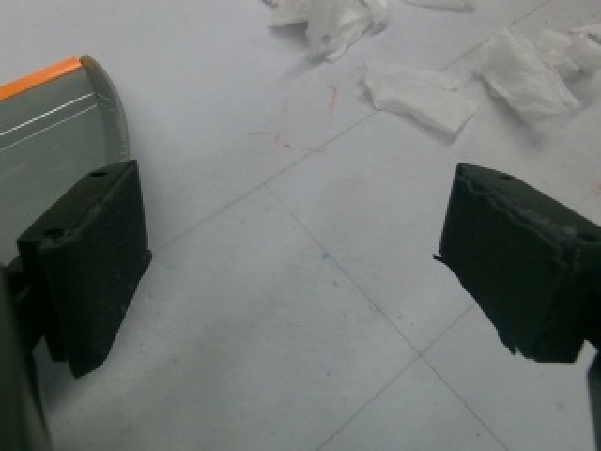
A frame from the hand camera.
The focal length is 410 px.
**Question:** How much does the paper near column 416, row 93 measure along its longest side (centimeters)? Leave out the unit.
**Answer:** 5.5

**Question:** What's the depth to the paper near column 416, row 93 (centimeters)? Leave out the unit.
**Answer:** 20.3

